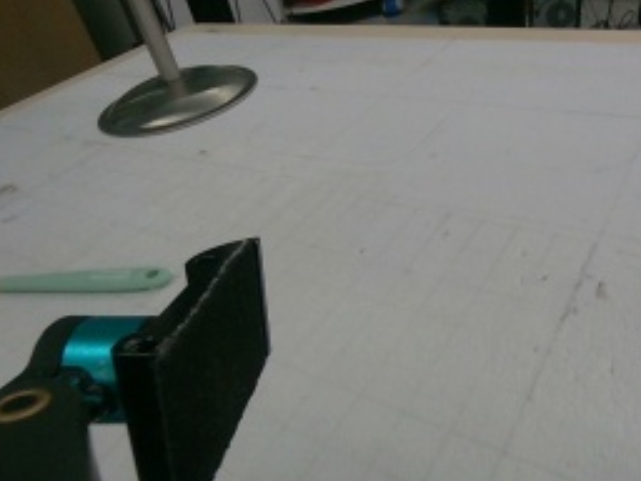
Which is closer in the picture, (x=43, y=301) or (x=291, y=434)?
(x=291, y=434)

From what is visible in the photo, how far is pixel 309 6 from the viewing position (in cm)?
282.1

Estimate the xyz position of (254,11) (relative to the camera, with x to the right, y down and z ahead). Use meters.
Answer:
(-0.285, -1.028, 2.526)

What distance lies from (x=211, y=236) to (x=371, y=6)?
117.70 inches

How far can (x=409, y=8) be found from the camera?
9.600ft

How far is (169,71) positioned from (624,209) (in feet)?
1.361

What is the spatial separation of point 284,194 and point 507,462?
0.222 metres

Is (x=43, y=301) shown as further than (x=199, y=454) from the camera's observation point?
Yes

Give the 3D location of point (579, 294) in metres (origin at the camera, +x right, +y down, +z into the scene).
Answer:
(0.112, 0.023, 0.221)

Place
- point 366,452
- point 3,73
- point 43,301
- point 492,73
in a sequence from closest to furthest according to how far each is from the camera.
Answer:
point 366,452 < point 43,301 < point 492,73 < point 3,73

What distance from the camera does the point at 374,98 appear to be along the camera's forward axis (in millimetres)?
438

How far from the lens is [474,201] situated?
294mm

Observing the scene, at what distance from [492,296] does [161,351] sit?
7.52 inches

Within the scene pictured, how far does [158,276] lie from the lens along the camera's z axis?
30.2cm

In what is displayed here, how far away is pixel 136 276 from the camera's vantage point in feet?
0.998

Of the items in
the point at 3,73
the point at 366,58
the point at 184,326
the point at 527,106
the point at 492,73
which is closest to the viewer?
the point at 184,326

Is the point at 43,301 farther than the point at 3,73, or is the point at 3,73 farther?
the point at 3,73

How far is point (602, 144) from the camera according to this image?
0.308 m

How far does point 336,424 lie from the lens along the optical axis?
0.672ft

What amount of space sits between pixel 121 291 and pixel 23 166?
0.242 metres

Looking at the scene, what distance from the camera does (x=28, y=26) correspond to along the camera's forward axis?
180.1cm

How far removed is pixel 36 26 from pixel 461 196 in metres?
1.894

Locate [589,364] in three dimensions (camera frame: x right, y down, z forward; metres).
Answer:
(0.102, 0.047, 0.193)
